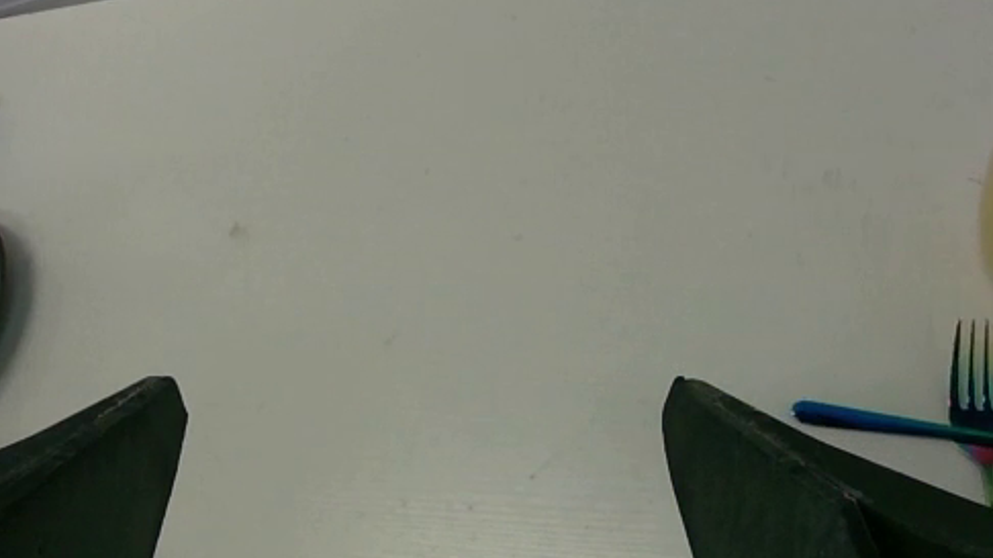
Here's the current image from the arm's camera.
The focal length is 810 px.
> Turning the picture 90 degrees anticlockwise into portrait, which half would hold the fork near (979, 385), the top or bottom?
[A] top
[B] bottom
A
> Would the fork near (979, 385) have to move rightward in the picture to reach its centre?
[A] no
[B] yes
A
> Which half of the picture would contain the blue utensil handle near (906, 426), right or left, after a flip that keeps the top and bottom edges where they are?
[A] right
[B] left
B
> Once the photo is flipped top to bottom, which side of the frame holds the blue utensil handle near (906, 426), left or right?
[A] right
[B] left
A
